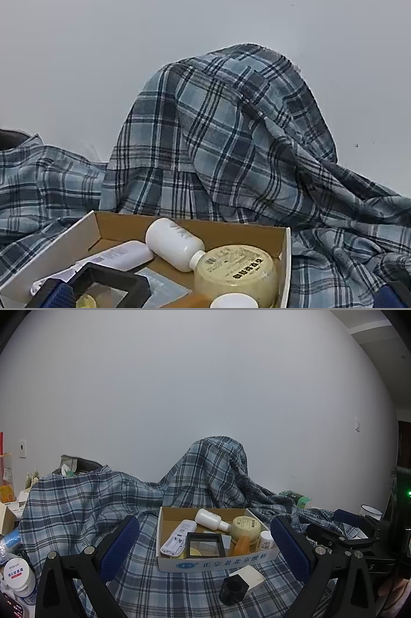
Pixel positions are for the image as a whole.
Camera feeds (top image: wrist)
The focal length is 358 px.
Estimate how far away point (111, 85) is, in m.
0.574
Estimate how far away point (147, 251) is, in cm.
38.2
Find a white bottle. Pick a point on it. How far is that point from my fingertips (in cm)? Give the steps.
Where the fingertips would meet: pixel (224, 277), depth ≈ 12.9 cm
White bottle: pixel (174, 245), depth ≈ 36.0 cm
Ahead = object depth - fingertip depth = 36.0 - 12.9 = 23.1 cm
Right of the fingertips ≈ -4.9 cm
Down from the fingertips ≈ 3.1 cm
Total distance = √(ahead² + right² + down²) = √(23.1² + (-4.9)² + 3.1²) = 23.8 cm
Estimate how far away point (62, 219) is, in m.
0.425
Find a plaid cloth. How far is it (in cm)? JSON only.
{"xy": [339, 257], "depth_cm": 35.0}
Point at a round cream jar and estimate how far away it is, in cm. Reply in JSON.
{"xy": [238, 274], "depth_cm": 28.3}
